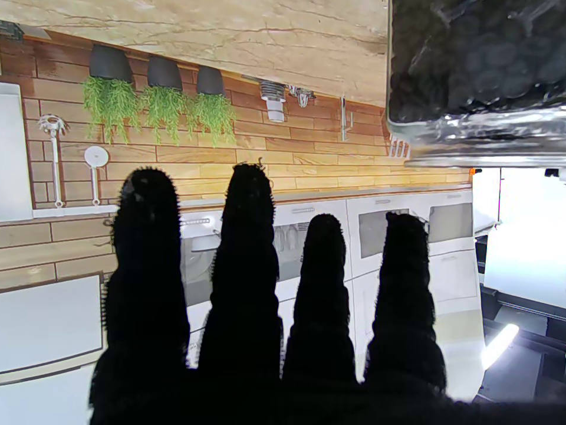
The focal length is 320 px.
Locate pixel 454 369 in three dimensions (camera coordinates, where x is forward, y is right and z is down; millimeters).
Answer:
(1064, 578, 528)

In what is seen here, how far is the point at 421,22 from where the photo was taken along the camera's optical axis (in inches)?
6.04

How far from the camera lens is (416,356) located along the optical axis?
3.44 inches

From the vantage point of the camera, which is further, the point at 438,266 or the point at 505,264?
the point at 505,264

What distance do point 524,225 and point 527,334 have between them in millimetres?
1371

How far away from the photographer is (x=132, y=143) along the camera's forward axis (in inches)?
20.22

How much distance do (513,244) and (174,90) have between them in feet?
15.904

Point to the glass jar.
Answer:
(512, 77)

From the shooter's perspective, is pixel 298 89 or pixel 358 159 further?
pixel 358 159

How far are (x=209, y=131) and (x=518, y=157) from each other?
52.0 centimetres

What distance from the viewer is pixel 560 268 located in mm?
3757

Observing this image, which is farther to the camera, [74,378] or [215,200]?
[215,200]

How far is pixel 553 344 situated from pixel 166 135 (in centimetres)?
493.3

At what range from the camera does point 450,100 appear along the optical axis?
0.476 feet

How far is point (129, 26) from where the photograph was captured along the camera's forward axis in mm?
329

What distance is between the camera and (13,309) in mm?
425

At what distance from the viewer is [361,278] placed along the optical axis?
0.862 m

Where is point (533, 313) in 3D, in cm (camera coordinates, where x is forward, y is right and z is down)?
(418.2, 335.7, 134.9)
